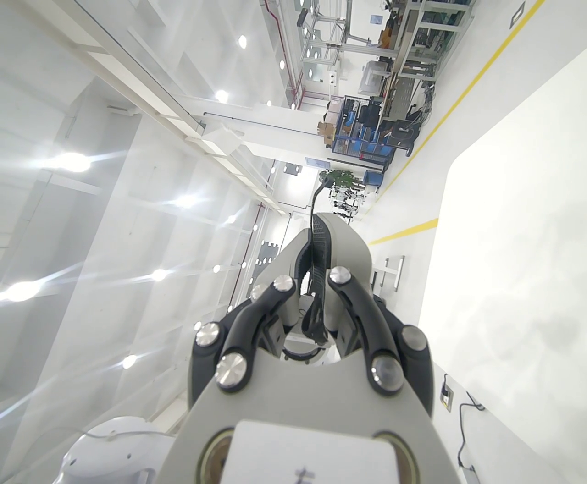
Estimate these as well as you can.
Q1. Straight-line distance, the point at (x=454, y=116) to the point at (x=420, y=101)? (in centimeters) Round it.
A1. It comes to 167 centimeters.

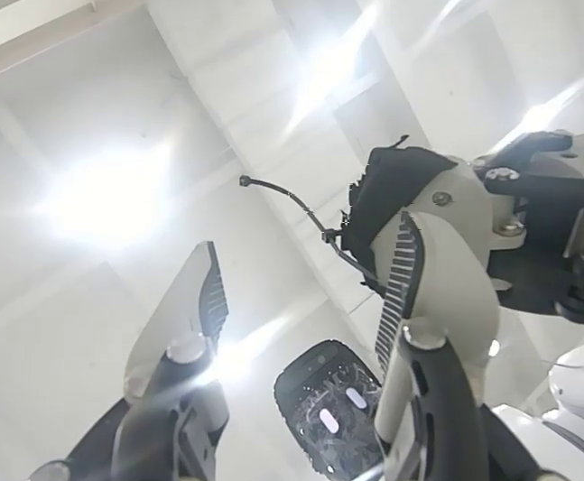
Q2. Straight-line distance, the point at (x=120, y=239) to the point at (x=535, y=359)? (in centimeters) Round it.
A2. It comes to 377 centimeters.

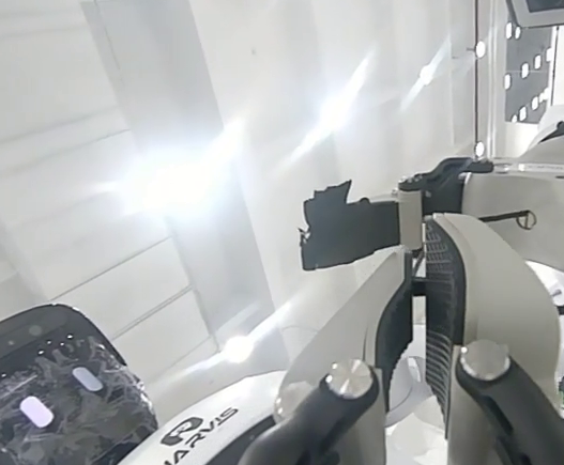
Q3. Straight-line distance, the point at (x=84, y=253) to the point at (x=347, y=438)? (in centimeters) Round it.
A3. It comes to 373 centimeters.

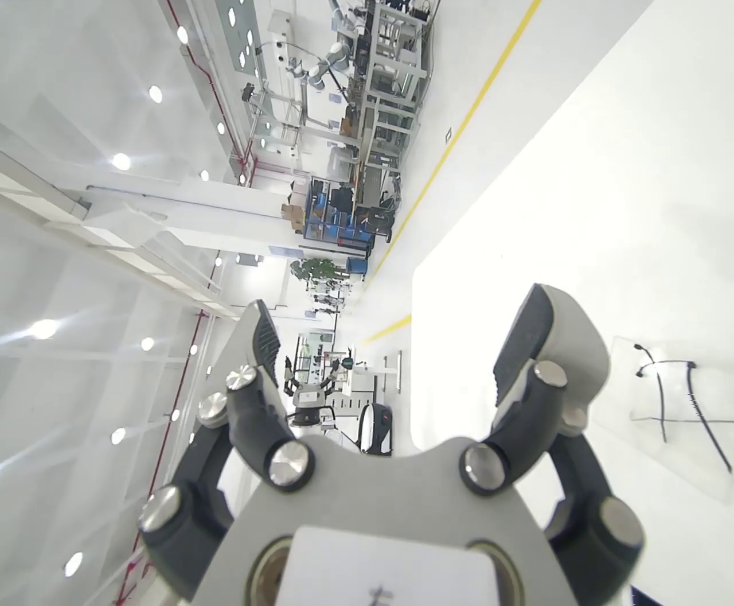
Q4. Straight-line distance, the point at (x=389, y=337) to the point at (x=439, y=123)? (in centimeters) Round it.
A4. It comes to 278 centimeters.

